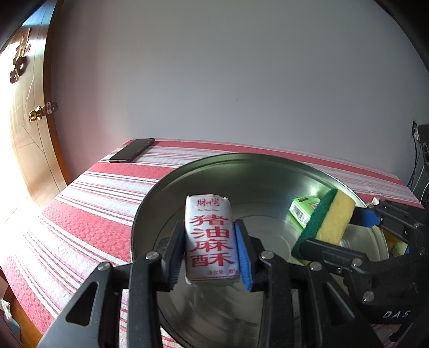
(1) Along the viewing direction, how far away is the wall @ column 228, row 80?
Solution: 388 millimetres
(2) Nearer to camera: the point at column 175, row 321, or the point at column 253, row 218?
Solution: The point at column 175, row 321
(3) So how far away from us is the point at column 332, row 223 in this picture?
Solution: 98 millimetres
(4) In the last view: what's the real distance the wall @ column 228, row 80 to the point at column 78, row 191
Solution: 461 millimetres
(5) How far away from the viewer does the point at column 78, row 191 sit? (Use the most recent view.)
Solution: 260 millimetres
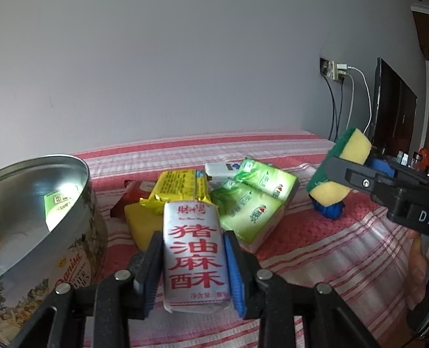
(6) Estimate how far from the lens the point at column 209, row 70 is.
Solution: 502 millimetres
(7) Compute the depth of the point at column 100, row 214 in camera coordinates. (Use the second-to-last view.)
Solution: 214 millimetres
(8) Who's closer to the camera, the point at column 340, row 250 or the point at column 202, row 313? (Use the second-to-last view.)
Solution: The point at column 340, row 250
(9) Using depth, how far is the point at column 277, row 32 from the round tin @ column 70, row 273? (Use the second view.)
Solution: 746 millimetres
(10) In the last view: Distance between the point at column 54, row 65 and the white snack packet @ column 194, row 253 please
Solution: 549 millimetres
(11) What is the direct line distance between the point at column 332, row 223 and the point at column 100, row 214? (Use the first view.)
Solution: 291 millimetres
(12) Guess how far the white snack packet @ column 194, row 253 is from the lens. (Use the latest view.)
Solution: 97 millimetres
